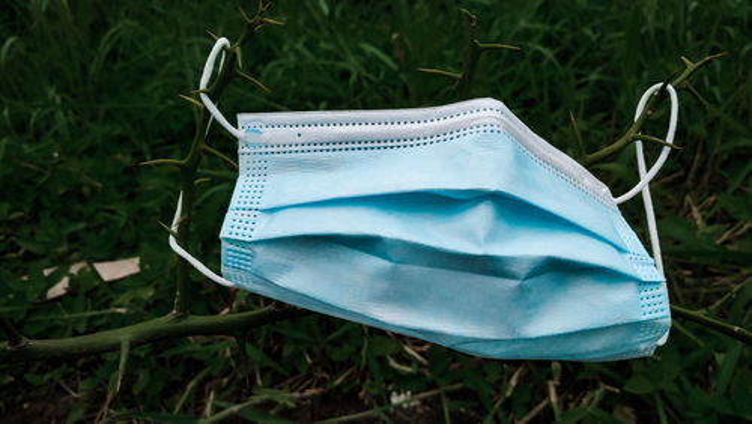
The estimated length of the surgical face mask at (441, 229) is 18.5 centimetres.
